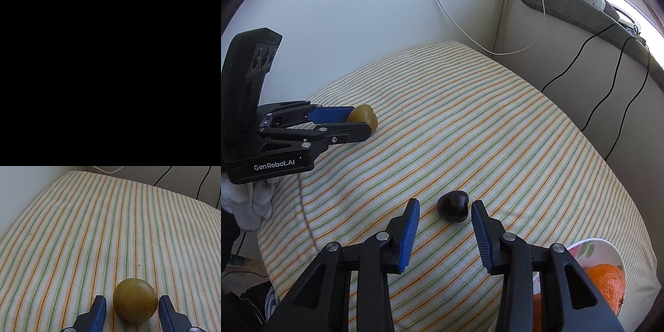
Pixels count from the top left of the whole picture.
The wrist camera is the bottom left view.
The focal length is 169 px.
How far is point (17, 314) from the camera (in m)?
0.098
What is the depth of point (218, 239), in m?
0.229
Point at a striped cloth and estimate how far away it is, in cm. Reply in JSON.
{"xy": [81, 227], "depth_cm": 17.6}
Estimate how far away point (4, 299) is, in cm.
10.2
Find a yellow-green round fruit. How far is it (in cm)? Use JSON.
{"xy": [135, 304], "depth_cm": 10.9}
